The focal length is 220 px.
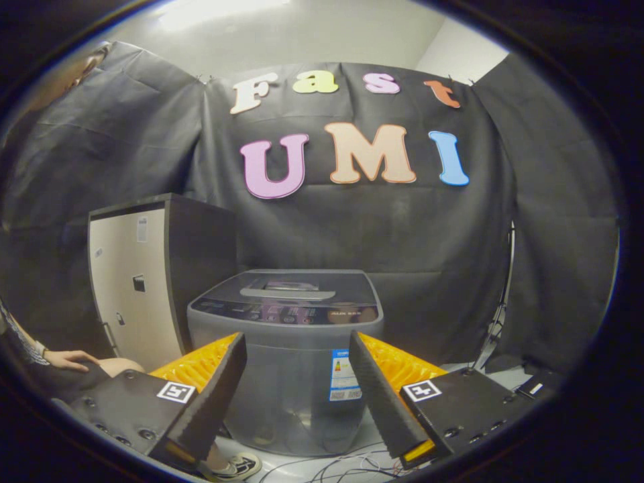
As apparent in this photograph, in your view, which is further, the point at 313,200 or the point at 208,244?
the point at 313,200

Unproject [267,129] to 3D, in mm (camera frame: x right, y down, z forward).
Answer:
(-227, -578, 838)

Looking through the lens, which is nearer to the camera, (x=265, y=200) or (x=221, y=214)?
(x=221, y=214)

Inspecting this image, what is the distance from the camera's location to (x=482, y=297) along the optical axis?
775mm

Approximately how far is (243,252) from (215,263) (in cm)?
34.5

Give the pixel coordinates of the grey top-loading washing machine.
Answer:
(286, 349)

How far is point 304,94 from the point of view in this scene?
834 millimetres

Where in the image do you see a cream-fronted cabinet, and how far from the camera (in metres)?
(137, 288), 0.337 metres

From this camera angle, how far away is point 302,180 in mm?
814

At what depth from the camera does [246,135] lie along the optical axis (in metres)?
0.851

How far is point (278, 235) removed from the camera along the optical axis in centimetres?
82.6

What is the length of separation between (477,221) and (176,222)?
1046mm

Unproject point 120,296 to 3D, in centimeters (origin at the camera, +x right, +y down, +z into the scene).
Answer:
(-47.8, 14.5, 34.2)

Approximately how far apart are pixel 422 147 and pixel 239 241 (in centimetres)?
90.4

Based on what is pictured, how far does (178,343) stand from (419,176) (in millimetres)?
986

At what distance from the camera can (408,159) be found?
79.5cm

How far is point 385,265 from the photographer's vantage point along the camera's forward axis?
2.617ft

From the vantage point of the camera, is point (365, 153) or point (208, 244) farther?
point (365, 153)

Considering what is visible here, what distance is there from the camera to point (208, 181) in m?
0.861
